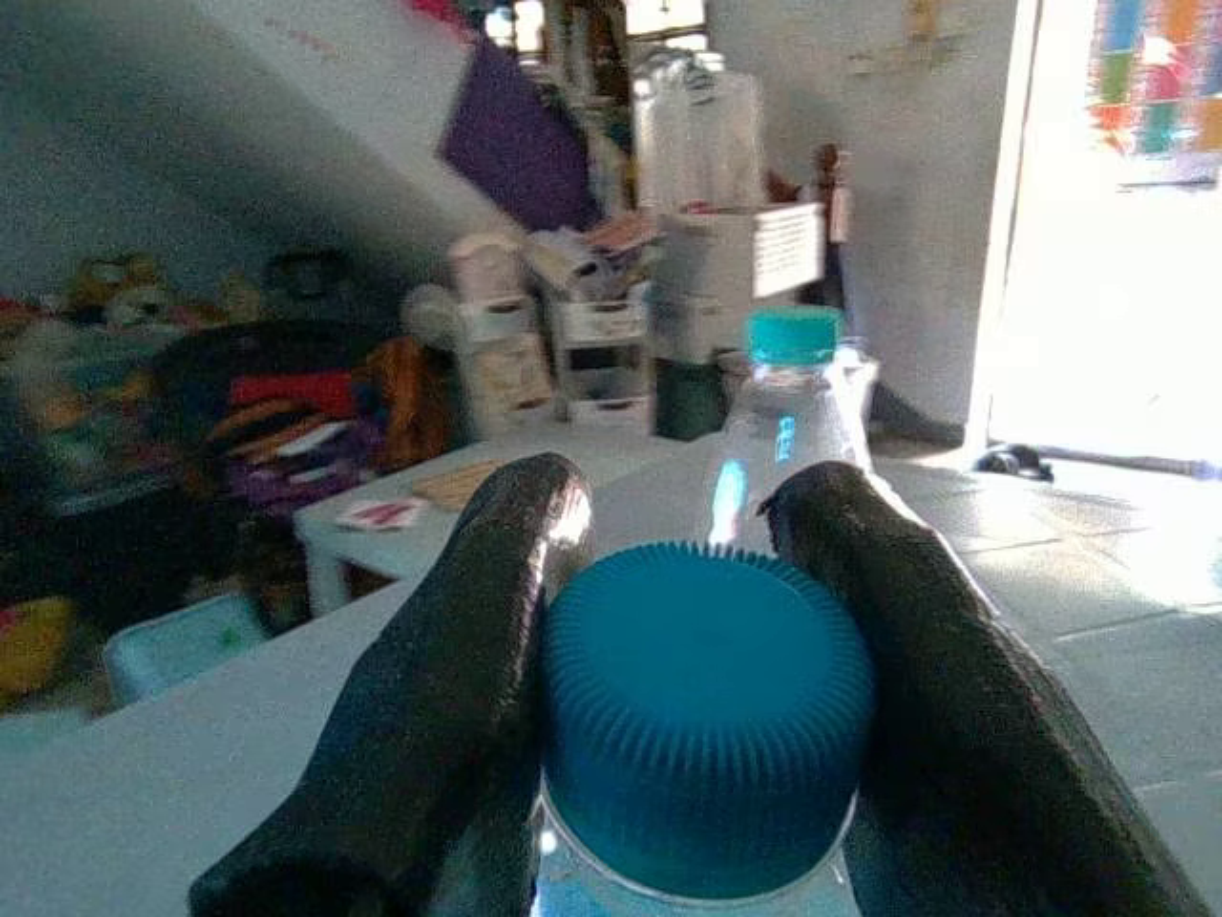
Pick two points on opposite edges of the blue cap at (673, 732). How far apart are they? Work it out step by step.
Actual size ≈ 2.6 cm
Edges: (544, 726), (863, 741)
Size in pixels = √((863 - 544)² + (741 - 726)²) = 319 px
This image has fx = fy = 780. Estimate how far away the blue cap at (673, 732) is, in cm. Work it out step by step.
Distance from the camera = focal length × actual size / size in pixels = 780 × 2.6 / 319 = 6.4 cm
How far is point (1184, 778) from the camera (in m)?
0.34
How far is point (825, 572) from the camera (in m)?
0.08
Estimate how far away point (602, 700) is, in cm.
6.4
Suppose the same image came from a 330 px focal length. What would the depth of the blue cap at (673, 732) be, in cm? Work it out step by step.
Distance from the camera = focal length × actual size / size in pixels = 330 × 2.6 / 319 = 2.7 cm
